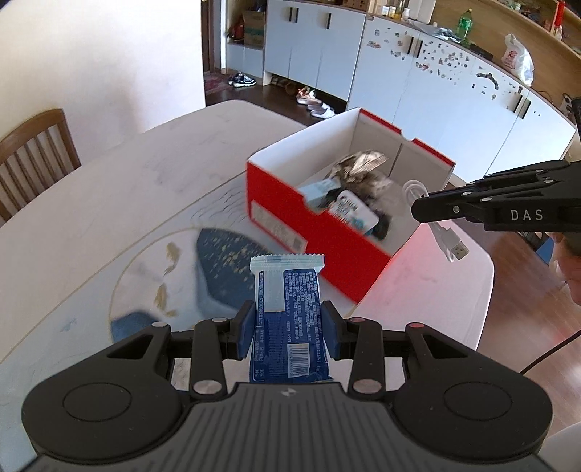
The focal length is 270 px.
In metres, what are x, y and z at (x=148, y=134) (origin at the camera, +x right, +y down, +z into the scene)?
(-0.315, -0.262, 0.538)

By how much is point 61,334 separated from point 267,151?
0.375 meters

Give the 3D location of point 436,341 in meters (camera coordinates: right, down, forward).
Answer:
(0.052, 0.032, 0.081)

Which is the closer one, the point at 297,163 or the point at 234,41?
the point at 297,163

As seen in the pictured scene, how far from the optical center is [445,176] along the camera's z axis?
1.336 ft

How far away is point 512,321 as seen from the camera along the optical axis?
1.156m

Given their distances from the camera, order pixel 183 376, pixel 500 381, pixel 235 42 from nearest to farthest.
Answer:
pixel 500 381 < pixel 183 376 < pixel 235 42

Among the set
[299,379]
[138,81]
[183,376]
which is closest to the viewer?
[299,379]

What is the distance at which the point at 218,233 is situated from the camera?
0.387 meters

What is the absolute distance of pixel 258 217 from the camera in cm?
38.2

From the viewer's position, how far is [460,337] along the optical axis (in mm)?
315

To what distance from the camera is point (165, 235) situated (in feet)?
1.236

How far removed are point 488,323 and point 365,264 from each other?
138.1 centimetres

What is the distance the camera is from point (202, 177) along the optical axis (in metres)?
0.458

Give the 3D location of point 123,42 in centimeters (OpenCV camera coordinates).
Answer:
(-64.9, -82.3, 72.1)

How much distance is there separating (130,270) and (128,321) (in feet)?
0.247

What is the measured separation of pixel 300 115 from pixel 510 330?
2193 mm

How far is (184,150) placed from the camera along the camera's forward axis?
0.502 m

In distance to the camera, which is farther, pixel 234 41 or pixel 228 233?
pixel 234 41

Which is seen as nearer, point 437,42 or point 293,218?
point 293,218

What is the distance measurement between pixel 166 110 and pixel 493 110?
6.270 feet

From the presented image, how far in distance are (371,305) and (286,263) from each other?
0.224 m

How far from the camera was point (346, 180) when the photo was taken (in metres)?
0.440
